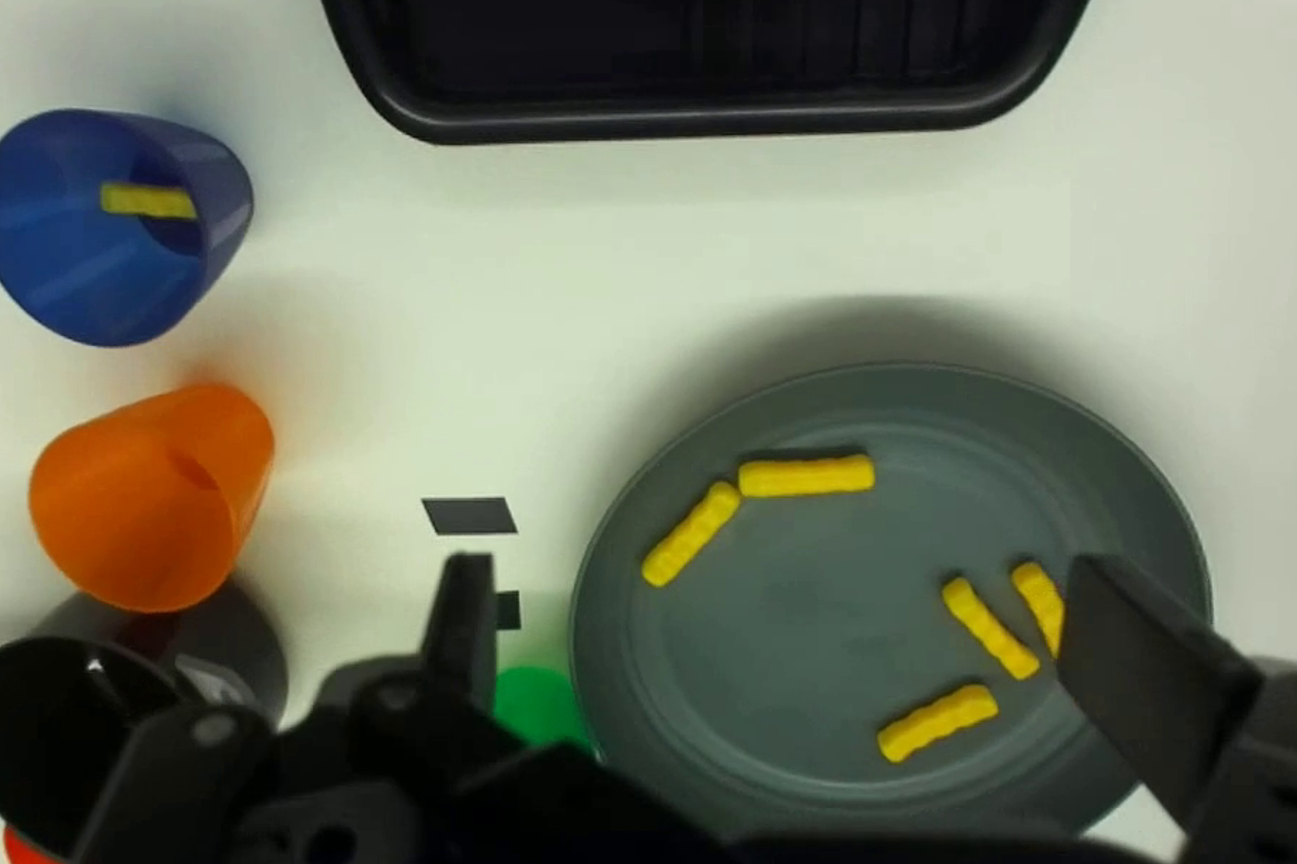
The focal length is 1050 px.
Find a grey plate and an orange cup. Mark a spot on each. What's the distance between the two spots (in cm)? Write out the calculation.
Grey plate: pixel (746, 669), depth ≈ 47.3 cm
Orange cup: pixel (147, 478), depth ≈ 44.6 cm
Offset in the image plane ≈ 27.3 cm
Depth offset = 47.3 - 44.6 = 2.7 cm
Straight-line distance = √(offset in the image plane² + depth offset²) = √(27.3² + 2.7²) = 27.4 cm
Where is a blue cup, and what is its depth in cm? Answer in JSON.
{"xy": [109, 274], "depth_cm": 39.9}
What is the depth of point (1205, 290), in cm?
39.7
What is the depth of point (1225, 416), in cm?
41.6
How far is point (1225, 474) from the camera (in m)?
0.425
